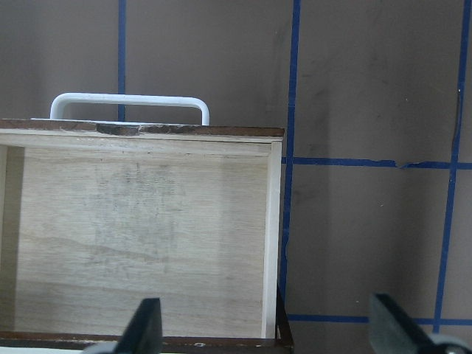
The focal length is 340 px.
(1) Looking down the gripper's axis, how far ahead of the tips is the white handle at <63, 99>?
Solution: 20.2 cm
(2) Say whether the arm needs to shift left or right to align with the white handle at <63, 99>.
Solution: left
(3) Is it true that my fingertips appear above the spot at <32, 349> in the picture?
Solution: yes
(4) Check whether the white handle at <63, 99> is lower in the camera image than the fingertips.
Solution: no
